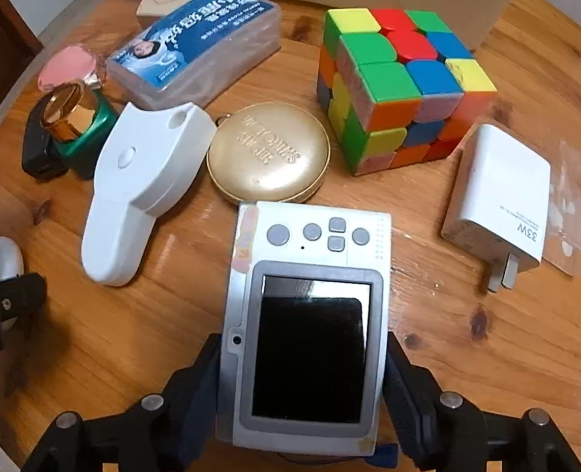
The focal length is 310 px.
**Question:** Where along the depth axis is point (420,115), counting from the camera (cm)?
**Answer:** 10 cm

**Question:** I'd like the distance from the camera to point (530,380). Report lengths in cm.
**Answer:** 10 cm

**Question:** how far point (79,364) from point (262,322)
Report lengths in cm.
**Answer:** 10 cm

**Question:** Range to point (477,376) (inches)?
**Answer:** 4 in

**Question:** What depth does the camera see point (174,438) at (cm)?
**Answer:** 6 cm

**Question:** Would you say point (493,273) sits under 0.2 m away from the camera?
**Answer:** yes

